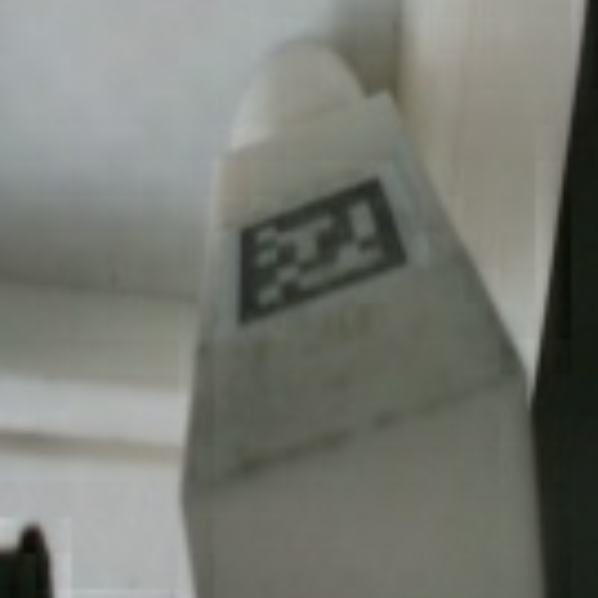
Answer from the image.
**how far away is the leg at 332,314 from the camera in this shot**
7.7 cm.

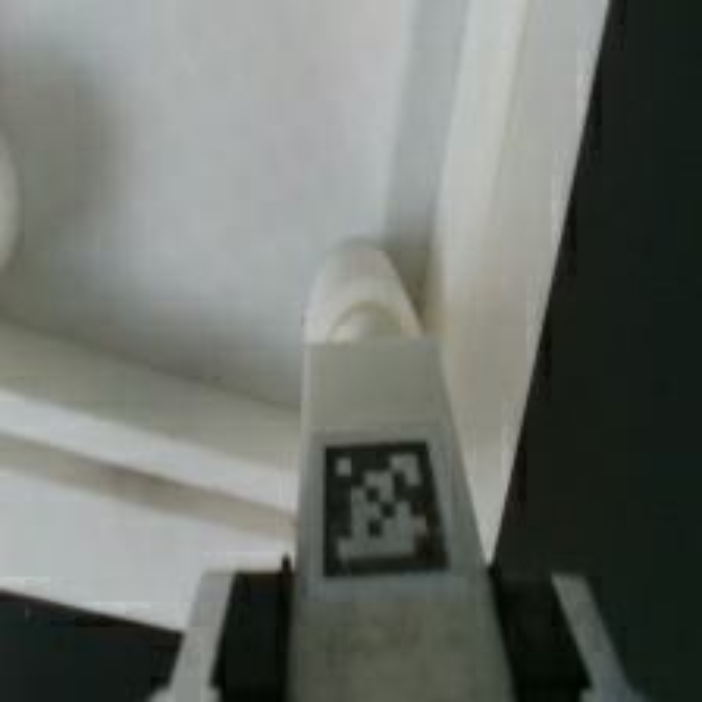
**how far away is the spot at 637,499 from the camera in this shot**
18.5 cm.

